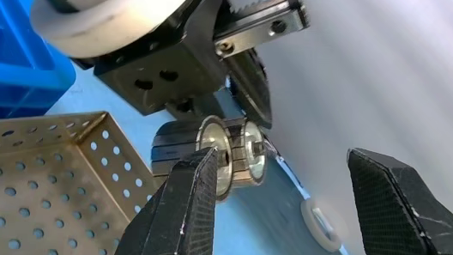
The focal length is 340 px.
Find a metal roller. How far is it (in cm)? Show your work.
Pixel: (250, 161)
Edge pixels: (243, 119), (251, 184)
Span in pixels = sqrt((251 - 243)**2 + (184 - 119)**2) = 65 px
Real span ~ 3.0 cm
Distance from the camera = focal length * real span / span in pixels = 340 * 3.0 / 65 = 15.7 cm
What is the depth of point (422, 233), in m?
0.063
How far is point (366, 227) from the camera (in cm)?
9.0
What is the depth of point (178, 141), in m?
0.125
